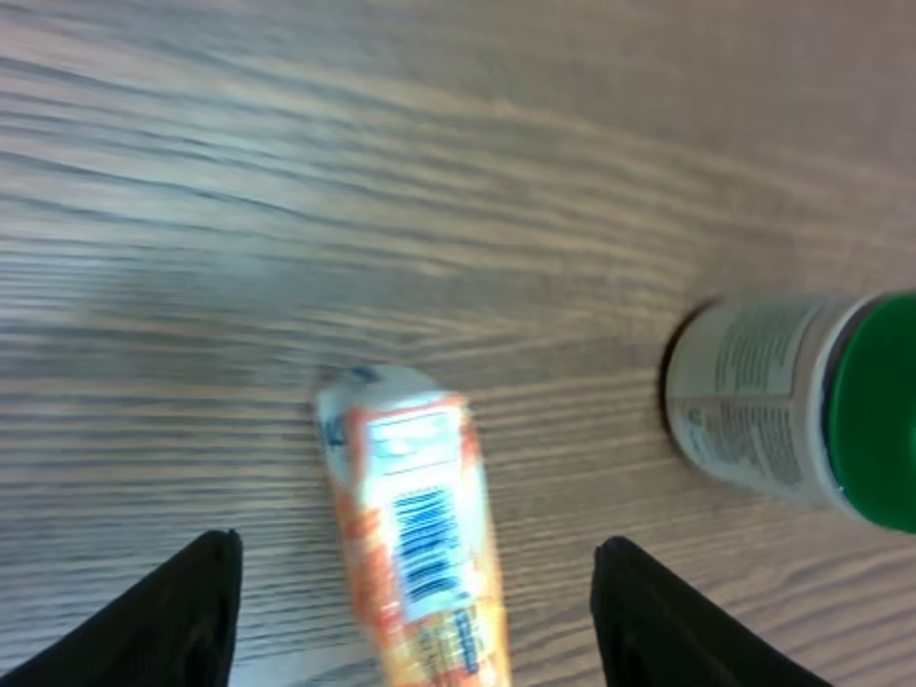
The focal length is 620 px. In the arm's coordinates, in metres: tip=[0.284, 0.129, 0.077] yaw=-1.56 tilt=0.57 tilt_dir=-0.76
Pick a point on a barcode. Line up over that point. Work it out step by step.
Barcode: at (430, 537)
Spot straight below the gripper: (349, 503)
Error right in the image ≈ 0.016 m
Error up in the image ≈ -0.007 m
Image right, in the arm's axes = (cos(yaw), sin(yaw)) = (cos(-1.56), sin(-1.56)) = (0.011, -1.000)
Image up, in the arm's axes = (-sin(yaw), cos(yaw)) = (1.000, 0.011)
Move = error right × image right + error up × image up = 0.016 × (0.011, -1.000) + (-0.007) × (1.000, 0.011) = (-0.007, -0.016) m
Goal = tip + move = (0.284, 0.129) + (-0.007, -0.016) = (0.277, 0.113) m
Distance to move = √((-0.007)² + (-0.016)²) = 0.017 m
Lined up already (within 0.02 m)? 0.017 < 0.02, so yes
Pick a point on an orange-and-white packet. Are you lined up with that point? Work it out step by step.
Orange-and-white packet: at (399, 439)
Spot straight below the gripper: (349, 503)
Error right in the image ≈ 0.009 m
Error up in the image ≈ 0.014 m
Image right, in the arm's axes = (cos(yaw), sin(yaw)) = (cos(-1.56), sin(-1.56)) = (0.011, -1.000)
Image up, in the arm's axes = (-sin(yaw), cos(yaw)) = (1.000, 0.011)
Move = error right × image right + error up × image up = 0.009 × (0.011, -1.000) + 0.014 × (1.000, 0.011) = (0.014, -0.009) m
Goal = tip + move = (0.284, 0.129) + (0.014, -0.009) = (0.298, 0.120) m
Distance to move = √(0.014² + (-0.009)²) = 0.017 m
Lined up (within 0.02 m)? 0.017 < 0.02, so yes
